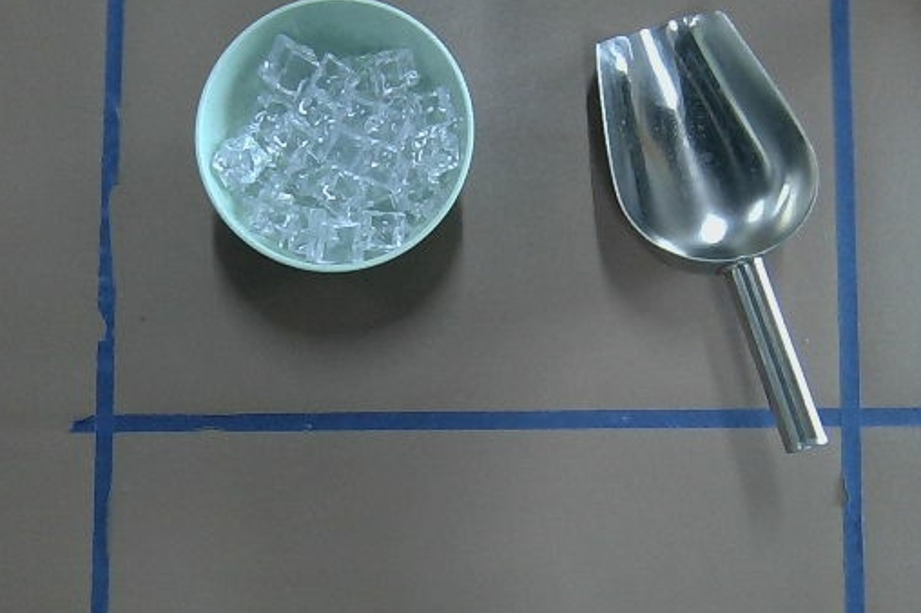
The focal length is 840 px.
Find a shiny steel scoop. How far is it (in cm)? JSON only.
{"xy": [713, 162], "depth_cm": 42.4}
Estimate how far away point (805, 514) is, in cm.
44.1
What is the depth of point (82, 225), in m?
0.464
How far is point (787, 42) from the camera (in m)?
0.453
